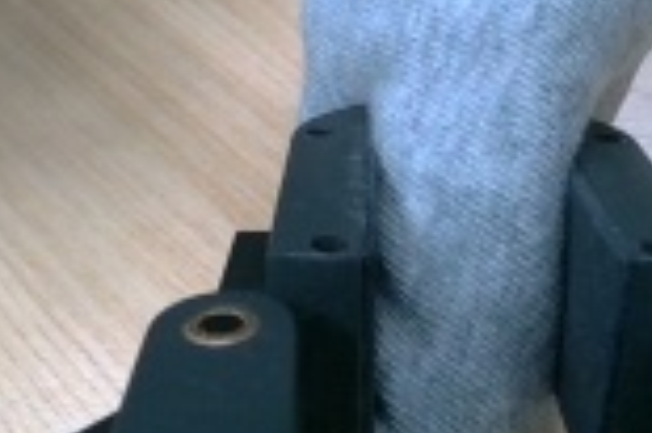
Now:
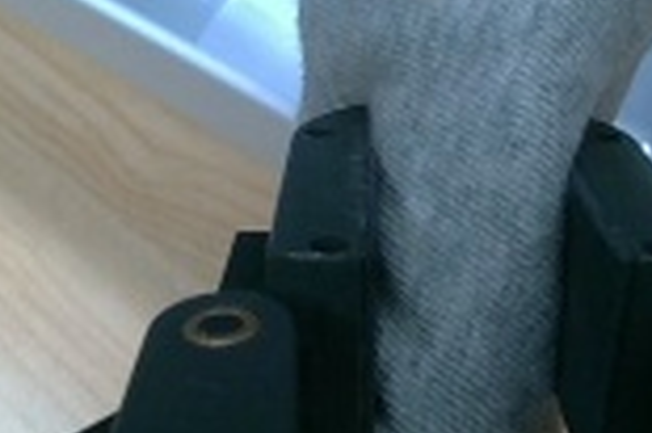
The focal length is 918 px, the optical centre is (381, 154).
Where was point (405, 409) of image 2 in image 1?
moved
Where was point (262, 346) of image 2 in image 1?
on the gripper
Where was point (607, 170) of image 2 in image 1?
on the gripper
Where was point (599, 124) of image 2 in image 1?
on the gripper
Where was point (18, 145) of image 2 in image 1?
out of view
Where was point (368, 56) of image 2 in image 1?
moved
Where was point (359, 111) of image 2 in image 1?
on the gripper
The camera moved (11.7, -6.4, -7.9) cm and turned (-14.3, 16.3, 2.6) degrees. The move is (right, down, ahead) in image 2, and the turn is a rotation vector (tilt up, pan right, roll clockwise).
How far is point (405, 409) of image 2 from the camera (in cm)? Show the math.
Same point in image 1: it moved, so can't triangulate
Depth by eye ≈ 8.7 cm
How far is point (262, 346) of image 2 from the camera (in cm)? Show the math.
Same point in image 1: it moves with the camera, so can't triangulate
Depth by eye ≈ 6.7 cm
